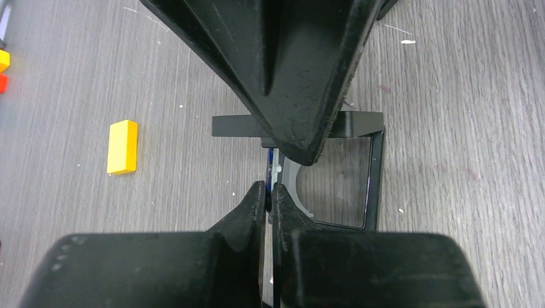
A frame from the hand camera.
Which has the larger depth value, the spot at [484, 230] or the spot at [354, 58]?
a) the spot at [484, 230]
b) the spot at [354, 58]
Answer:
a
How far off is the spot at [199, 217] from whoever took this picture?
a) 4.4 inches
b) 9.0 inches
Answer:
b
What's the extra depth of the spot at [126, 34] beyond the spot at [321, 292]?
a) 11.4 inches
b) 20.7 inches
Answer:
a
Say whether the spot at [188, 224] sits closer to the lens than the spot at [27, 31] does.
a) No
b) Yes
Answer:
b
